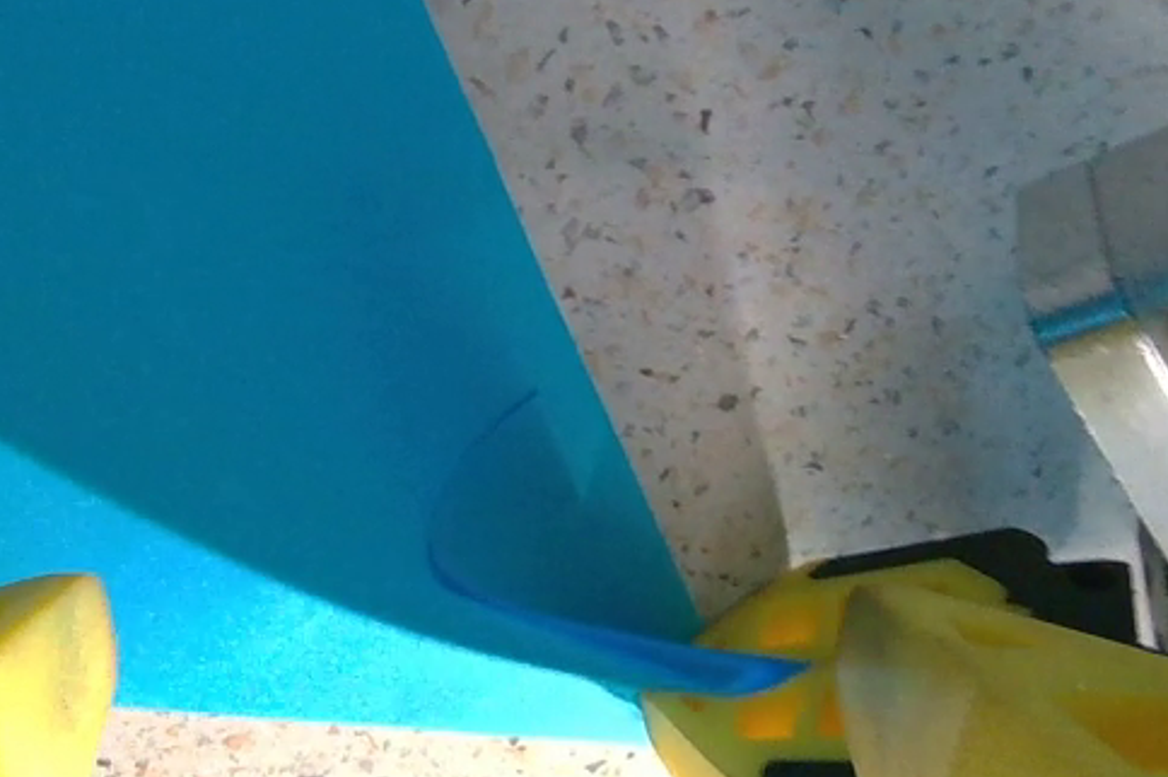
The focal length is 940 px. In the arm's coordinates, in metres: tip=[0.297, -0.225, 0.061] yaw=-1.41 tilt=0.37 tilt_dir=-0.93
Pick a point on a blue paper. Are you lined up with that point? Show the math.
Blue paper: at (102, 215)
Where the gripper would land: (363, 421)
Offset right in the image ≈ -0.033 m
Offset up in the image ≈ 0.034 m
Image right, in the arm's axes = (cos(yaw), sin(yaw)) = (cos(-1.41), sin(-1.41)) = (0.160, -0.987)
Image up, in the arm's axes = (-sin(yaw), cos(yaw)) = (0.987, 0.160)
Move = offset right * image right + offset up * image up = -0.033 * (0.160, -0.987) + 0.034 * (0.987, 0.160) = (0.028, 0.038) m
New position = tip + move = (0.297, -0.225) + (0.028, 0.038) = (0.325, -0.187) m
Distance to move = sqrt(0.028^2 + 0.038^2) = 0.047 m
Lined up (within 0.02 m)? 0.047 >= 0.02, so no
